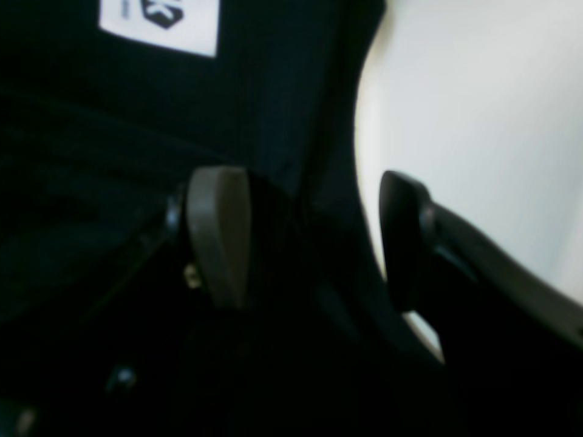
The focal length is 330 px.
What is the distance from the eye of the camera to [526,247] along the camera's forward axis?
0.413 ft

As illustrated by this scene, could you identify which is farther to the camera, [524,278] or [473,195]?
[473,195]

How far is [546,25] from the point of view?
124 mm

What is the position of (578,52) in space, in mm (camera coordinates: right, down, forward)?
(116, -67, 126)

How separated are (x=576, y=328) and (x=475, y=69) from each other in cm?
10.7

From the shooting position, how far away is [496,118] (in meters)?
0.123

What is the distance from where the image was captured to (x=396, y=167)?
0.393 feet

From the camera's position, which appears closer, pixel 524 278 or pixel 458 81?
pixel 524 278

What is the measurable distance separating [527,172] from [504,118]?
0.076 feet

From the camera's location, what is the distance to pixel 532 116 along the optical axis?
0.125 metres

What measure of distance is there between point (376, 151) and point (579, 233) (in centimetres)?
9.3

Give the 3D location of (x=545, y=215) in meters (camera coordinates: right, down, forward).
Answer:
(0.102, -0.001, 0.126)

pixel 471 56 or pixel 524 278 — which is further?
pixel 471 56

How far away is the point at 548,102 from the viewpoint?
125 millimetres

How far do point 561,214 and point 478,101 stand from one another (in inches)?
2.26

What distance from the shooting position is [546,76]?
125 mm

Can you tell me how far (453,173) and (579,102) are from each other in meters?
0.063

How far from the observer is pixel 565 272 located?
12.8 centimetres

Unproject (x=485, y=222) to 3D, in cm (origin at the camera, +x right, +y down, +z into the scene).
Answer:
(7.5, 0.2, 12.4)

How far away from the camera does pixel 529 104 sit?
124mm

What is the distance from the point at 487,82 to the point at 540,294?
0.097m
